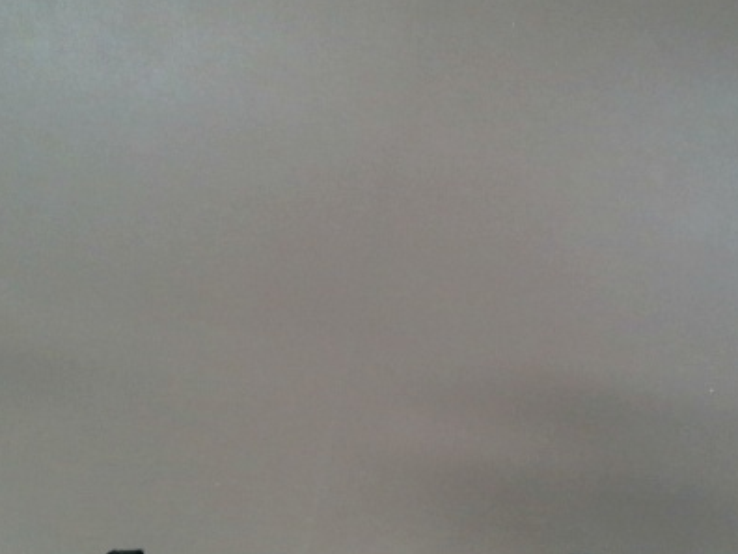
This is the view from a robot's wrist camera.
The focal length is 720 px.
does the point at (258, 500) exceed 1000 mm in distance from the camera
Answer yes or no. no
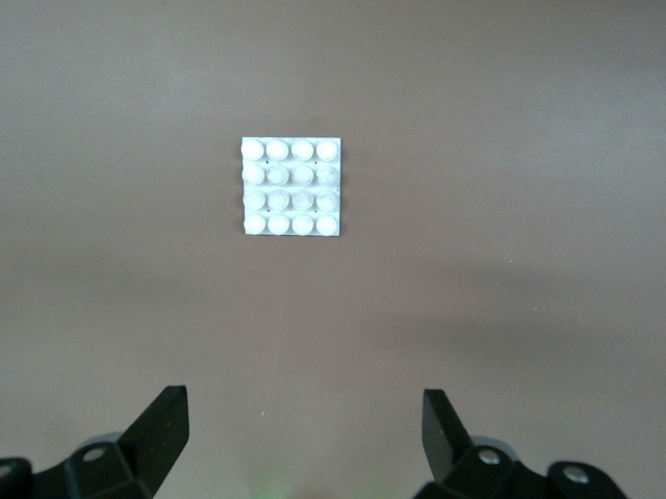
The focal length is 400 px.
does the point at (386, 369) exceed 330 mm in distance from the camera
Answer yes or no. yes
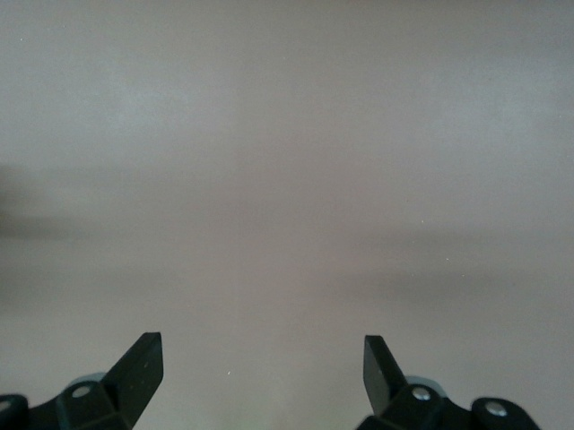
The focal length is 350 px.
does the point at (205, 411) exceed 490 mm in distance from the camera
Answer yes or no. yes
